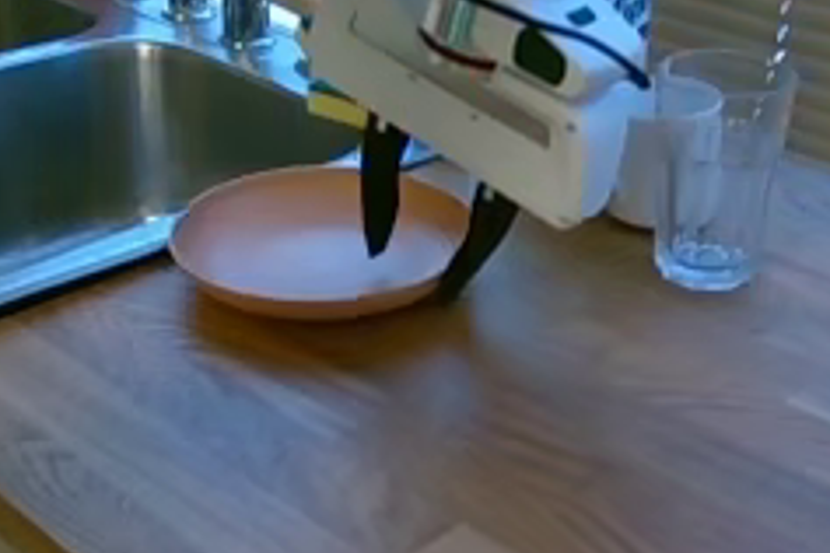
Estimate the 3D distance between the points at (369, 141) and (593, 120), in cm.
16.5
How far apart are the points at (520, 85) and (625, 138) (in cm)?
6.5
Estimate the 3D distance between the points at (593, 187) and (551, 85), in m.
0.063
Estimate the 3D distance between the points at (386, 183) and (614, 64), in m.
0.180
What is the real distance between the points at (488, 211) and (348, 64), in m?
0.117
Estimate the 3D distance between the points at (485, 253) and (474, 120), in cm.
8.4
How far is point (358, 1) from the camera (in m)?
0.768
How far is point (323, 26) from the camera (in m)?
0.790
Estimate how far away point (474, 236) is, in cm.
79.4
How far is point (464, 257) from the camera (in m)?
0.805
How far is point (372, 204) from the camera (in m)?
0.834
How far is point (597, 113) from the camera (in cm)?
70.7
